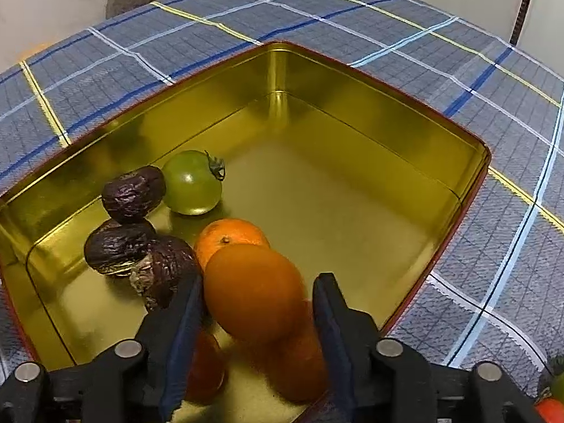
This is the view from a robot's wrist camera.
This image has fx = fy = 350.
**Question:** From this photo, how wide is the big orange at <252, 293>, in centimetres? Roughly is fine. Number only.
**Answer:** 3

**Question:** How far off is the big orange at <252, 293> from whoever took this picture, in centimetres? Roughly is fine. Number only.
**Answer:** 10

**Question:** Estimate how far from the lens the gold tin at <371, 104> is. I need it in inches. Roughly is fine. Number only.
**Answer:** 9

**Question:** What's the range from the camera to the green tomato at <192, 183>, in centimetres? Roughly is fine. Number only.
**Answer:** 18

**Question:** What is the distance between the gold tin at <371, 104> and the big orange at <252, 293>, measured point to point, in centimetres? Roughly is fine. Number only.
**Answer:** 17

